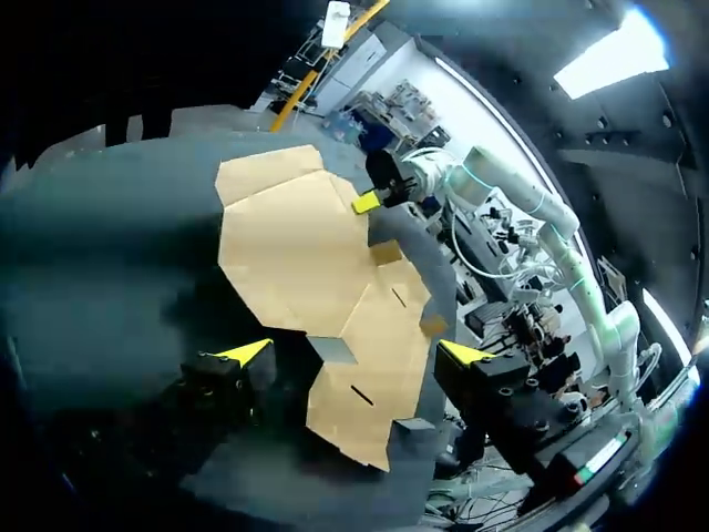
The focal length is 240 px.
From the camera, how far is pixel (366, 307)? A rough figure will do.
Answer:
~36 centimetres
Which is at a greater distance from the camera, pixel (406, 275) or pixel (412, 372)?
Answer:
Pixel (406, 275)
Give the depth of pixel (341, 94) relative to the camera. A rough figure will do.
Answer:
~362 centimetres
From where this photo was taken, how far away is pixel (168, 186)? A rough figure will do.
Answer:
~23 centimetres
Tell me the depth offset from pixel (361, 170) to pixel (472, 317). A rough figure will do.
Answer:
~107 centimetres
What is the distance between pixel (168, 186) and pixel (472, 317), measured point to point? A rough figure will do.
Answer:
~216 centimetres
